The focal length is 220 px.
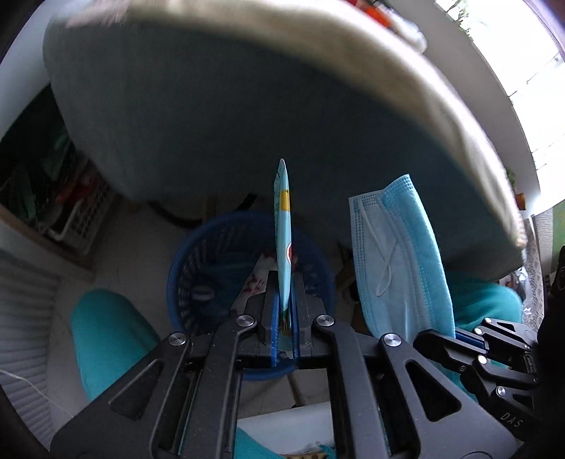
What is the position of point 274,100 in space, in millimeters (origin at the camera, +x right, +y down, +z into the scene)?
(-5, -78, 123)

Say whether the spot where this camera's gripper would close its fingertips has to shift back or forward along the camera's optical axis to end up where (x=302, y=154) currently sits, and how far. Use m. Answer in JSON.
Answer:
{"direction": "forward", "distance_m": 0.044}

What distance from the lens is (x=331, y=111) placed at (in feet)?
0.406

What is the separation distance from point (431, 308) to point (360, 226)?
0.069 meters

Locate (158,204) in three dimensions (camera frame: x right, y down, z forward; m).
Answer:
(-0.300, -0.044, 0.461)

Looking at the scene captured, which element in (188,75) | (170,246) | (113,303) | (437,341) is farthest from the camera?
(170,246)

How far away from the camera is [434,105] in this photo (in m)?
0.099

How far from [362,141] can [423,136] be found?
1.84 inches

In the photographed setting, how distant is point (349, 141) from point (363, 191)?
0.229 feet

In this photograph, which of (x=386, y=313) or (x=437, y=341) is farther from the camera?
(x=386, y=313)

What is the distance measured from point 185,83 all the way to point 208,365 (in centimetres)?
15.3

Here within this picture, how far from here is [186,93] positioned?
119mm

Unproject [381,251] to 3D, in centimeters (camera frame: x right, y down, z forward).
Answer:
(6.0, 1.7, 12.4)

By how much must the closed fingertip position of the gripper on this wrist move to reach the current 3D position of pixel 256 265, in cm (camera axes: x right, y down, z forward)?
(-4.9, 4.3, 26.9)

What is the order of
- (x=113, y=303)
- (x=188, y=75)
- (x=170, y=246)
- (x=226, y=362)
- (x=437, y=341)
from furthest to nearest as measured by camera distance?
(x=170, y=246)
(x=113, y=303)
(x=188, y=75)
(x=437, y=341)
(x=226, y=362)

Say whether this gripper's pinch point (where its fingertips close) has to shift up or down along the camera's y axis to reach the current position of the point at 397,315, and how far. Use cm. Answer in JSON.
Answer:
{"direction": "down", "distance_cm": 2.1}

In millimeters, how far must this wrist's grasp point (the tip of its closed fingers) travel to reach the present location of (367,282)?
55

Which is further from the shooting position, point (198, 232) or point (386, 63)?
point (198, 232)

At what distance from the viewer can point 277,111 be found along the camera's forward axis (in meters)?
0.131

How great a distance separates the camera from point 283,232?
0.353ft

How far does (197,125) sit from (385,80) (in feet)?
0.442

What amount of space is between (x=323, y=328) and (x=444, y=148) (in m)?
0.139

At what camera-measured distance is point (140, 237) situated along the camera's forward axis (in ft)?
1.861

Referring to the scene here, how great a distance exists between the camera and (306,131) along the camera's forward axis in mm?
146

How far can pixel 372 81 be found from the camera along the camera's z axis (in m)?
0.096

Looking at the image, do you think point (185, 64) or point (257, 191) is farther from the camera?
point (257, 191)

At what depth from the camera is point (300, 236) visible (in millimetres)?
343
